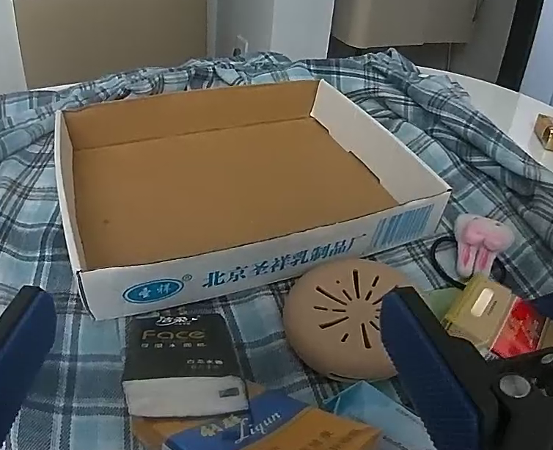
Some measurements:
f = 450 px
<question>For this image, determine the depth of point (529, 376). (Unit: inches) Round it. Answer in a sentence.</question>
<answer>Measured from the camera, point (529, 376) is 7 in away.</answer>
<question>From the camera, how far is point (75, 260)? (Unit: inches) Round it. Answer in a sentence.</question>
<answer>Point (75, 260) lies at roughly 8 in from the camera.</answer>
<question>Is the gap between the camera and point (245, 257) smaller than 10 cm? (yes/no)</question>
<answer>no</answer>
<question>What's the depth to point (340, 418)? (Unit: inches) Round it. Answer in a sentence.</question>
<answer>Relative to the camera, point (340, 418) sits at a depth of 6 in.</answer>
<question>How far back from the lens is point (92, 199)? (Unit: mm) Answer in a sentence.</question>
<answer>The camera sees point (92, 199) at a depth of 303 mm.</answer>
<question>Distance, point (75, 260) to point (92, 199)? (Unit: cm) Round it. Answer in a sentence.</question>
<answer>Between point (75, 260) and point (92, 199), the distance is 11 cm.</answer>
